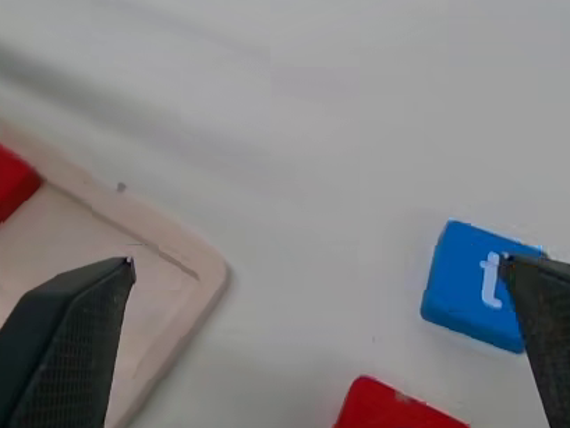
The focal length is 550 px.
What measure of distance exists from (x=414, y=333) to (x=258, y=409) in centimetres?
4.8

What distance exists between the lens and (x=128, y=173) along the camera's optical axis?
168 mm

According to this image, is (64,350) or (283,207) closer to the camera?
(64,350)

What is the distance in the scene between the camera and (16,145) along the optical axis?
16.7 centimetres

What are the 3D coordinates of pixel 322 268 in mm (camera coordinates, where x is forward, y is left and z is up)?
(161, -11, -16)

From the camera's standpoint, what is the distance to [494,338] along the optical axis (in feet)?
0.48

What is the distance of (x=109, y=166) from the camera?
0.553 feet

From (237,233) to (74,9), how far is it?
0.12 meters

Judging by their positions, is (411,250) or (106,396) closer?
(106,396)

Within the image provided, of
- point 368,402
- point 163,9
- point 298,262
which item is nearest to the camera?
point 368,402

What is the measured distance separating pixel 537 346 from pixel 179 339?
84 mm

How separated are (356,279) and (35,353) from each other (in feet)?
0.36

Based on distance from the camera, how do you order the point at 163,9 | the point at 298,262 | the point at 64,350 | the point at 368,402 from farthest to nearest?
the point at 163,9
the point at 298,262
the point at 368,402
the point at 64,350

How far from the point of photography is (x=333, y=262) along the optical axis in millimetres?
162

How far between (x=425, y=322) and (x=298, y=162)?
0.06 meters

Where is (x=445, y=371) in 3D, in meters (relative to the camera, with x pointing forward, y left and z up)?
(0.149, -0.043, -0.042)

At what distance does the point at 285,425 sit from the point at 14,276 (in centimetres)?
8.1

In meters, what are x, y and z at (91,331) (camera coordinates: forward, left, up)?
(0.079, 0.028, -0.017)

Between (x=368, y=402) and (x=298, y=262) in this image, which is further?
(x=298, y=262)

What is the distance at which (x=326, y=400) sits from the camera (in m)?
0.14

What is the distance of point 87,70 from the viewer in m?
0.19

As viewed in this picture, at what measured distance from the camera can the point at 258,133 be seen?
0.603 ft

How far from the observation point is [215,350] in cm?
14.3
